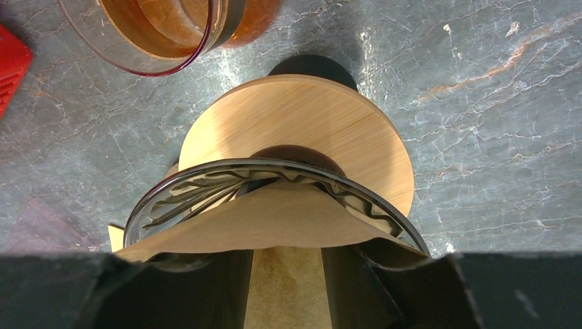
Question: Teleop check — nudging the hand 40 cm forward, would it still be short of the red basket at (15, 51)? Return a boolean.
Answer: False

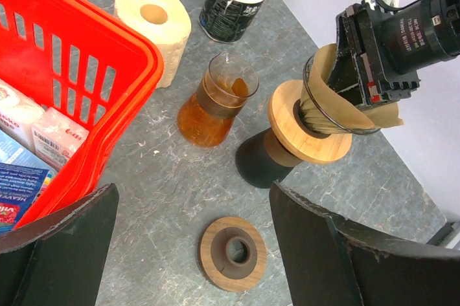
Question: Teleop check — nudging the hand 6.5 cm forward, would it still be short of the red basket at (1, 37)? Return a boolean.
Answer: True

